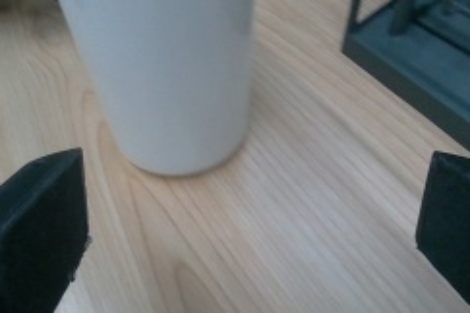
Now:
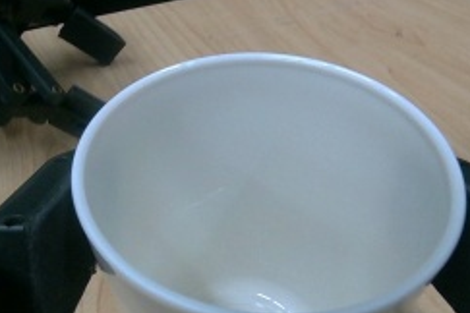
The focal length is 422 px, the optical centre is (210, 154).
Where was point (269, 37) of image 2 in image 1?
out of view
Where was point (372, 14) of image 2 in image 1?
out of view
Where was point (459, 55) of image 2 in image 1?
out of view
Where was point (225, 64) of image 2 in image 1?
out of view
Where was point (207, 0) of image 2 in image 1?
out of view
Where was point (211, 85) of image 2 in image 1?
out of view
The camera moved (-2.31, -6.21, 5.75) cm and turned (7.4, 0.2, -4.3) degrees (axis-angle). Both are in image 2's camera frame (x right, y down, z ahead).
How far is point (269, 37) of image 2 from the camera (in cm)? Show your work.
In image 1: out of view, so can't triangulate
Depth by eye ≈ 33.6 cm
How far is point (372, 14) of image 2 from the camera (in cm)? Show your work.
In image 1: out of view, so can't triangulate
Depth by eye ≈ 36.6 cm
